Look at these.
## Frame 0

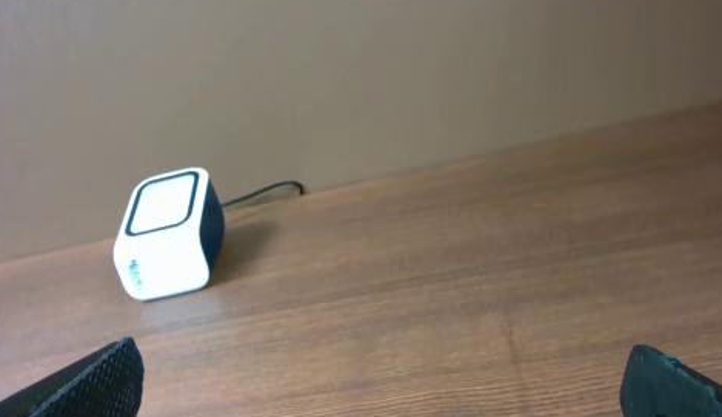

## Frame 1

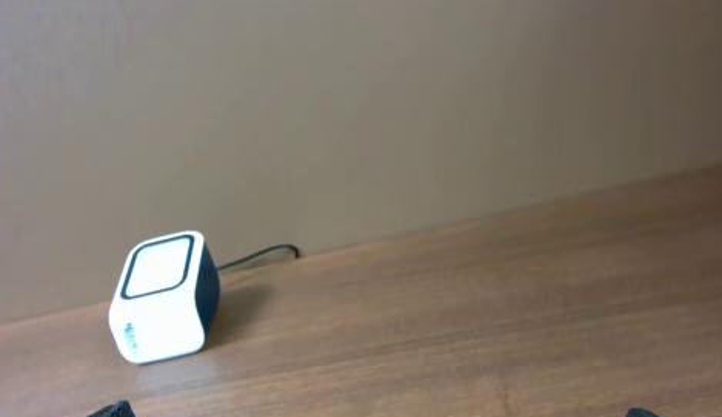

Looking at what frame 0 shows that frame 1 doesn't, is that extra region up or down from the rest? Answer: down
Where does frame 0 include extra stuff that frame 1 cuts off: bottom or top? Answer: bottom
